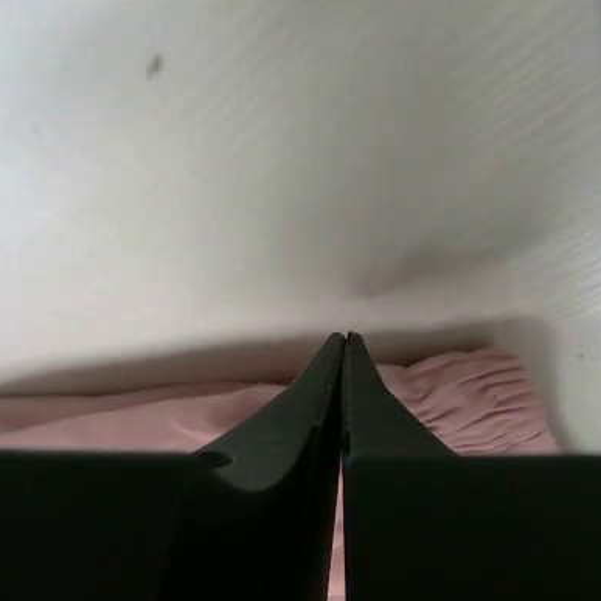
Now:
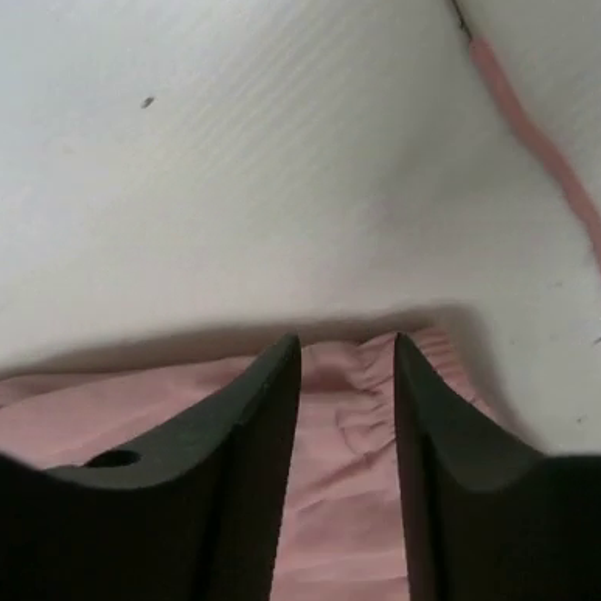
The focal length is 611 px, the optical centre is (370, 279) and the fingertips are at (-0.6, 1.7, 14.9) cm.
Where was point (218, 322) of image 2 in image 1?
[225, 339]
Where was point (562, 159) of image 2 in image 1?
out of view
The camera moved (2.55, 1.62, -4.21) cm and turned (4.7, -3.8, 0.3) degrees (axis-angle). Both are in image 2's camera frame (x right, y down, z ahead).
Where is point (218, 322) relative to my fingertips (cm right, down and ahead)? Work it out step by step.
In image 1: (225, 339)
Lens distortion: small
Without the rotation = (225, 339) rotated by (-4.7, 3.8, -0.3) degrees = (266, 390)
Parallax in y = 390 - 322 = 68 px
Pixels from centre = 390 - 279 = 111 px
Depth = (focal length · move down - pixels from centre · move ahead) / parallax = (611 · 1.62 - 111 · (-4.21)) / 68 = (989.82 - (-467.31)) / 68 = 1457.13 / 68 = 21.4 cm
Right of the camera = (x - centre x) · depth / focal length = (218 - 370) · 21.4 / 611 = -5.3 cm
Down from the camera = (y - centre y) · depth / focal length = (322 - 279) · 21.4 / 611 = 1.5 cm
From the fingertips = (right, down, depth) - fingertips = (-5.3, 1.5, 21.4) - (-0.6, 1.7, 14.9) = (-4.7, -0.2, 6.5) cm
Between the fingers? no
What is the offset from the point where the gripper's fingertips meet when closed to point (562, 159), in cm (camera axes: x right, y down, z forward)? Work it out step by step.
In image 1: out of view, so can't triangulate
Depth by eye ≈ 17.2 cm
Right of the camera = (x - centre x) · depth / focal length = (562 - 370) · 17.2 / 611 = 5.4 cm
Down from the camera = (y - centre y) · depth / focal length = (159 - 279) · 17.2 / 611 = -3.4 cm
From the fingertips = (right, down, depth) - fingertips = (5.4, -3.4, 17.2) - (-0.6, 1.7, 14.9) = (6.0, -5.1, 2.3) cm
Between the fingers? no
